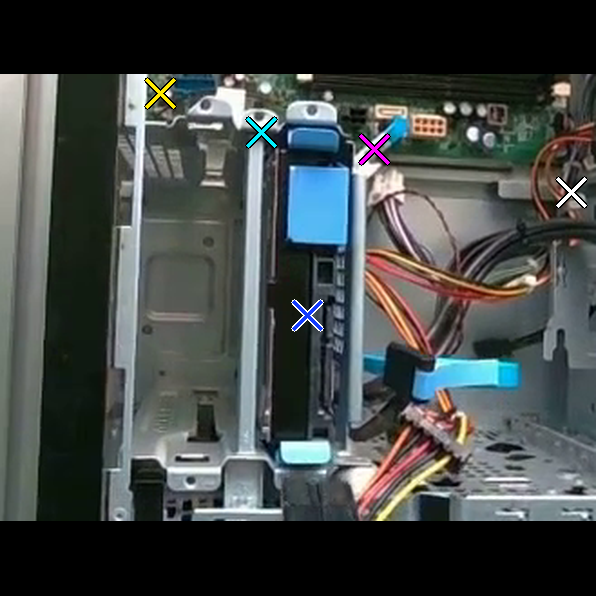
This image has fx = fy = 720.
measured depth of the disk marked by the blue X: 24.7 cm
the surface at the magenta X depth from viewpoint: 33.6 cm
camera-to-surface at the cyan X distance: 23.9 cm
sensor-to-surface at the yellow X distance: 36.9 cm
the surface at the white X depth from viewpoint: 38.5 cm
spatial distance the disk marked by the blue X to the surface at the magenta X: 12.2 cm
